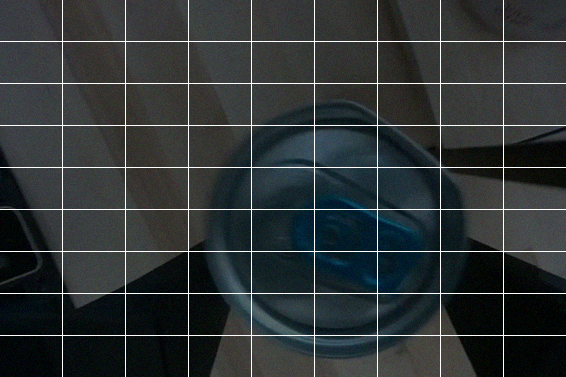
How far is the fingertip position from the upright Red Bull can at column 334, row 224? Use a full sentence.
Right now, the upright Red Bull can at column 334, row 224 is 3.9 centimetres from the gripper tips.

